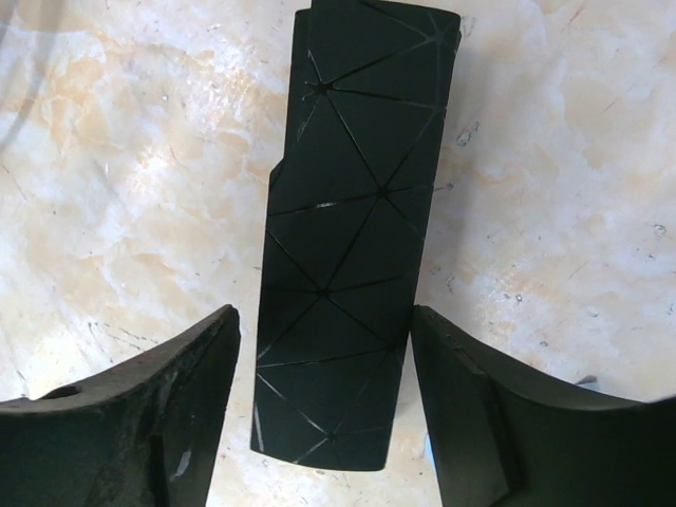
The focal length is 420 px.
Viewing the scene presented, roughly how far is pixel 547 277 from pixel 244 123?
138 millimetres

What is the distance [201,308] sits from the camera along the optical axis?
0.20m

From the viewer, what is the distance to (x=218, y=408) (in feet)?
0.40

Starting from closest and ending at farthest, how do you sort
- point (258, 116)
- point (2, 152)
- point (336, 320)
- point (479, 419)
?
1. point (479, 419)
2. point (336, 320)
3. point (258, 116)
4. point (2, 152)

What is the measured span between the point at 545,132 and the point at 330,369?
0.12 meters

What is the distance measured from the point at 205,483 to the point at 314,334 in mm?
55

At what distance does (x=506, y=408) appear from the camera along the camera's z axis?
7.1 centimetres

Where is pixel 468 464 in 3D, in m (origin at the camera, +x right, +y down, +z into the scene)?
(0.029, 0.045, 0.090)

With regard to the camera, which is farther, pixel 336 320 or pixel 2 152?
pixel 2 152

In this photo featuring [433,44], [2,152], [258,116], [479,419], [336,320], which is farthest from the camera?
[2,152]

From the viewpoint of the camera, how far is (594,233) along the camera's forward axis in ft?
0.51

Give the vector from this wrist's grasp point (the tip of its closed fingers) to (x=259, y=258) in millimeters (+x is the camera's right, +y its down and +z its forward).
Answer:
(-31, -20, 35)

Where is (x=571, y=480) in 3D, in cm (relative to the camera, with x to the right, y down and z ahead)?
(3.2, 3.1, 5.7)

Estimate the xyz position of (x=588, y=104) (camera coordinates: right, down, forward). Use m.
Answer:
(0.090, -0.055, 0.147)

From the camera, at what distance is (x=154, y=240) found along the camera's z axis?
0.19 meters

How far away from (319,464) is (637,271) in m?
0.14

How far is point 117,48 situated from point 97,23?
1.3 cm

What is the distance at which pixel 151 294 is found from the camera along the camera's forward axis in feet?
0.65

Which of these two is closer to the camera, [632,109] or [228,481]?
[632,109]

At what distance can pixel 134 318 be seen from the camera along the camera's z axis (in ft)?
0.67

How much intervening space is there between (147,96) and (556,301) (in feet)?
0.62

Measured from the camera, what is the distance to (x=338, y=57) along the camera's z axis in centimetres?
12.3

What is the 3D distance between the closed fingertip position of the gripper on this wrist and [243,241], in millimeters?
58

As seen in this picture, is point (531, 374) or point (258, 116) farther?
point (258, 116)

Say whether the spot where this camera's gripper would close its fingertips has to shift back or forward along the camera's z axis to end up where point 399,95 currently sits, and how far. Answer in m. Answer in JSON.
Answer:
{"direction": "back", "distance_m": 0.025}

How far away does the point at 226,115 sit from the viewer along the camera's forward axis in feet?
0.56

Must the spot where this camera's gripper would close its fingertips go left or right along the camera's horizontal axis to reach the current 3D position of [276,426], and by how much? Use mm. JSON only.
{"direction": "left", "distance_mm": 19}
